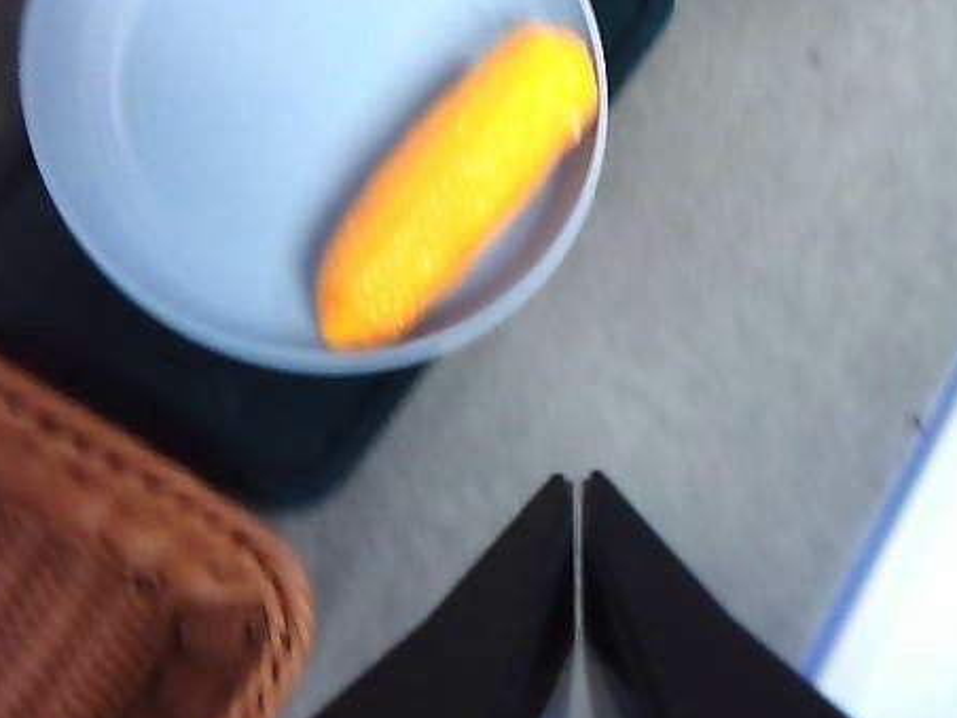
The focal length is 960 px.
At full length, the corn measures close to 14.5 centimetres.
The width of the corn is 5.0 centimetres.
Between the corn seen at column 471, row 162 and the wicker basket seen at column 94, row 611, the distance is 19.7 centimetres.
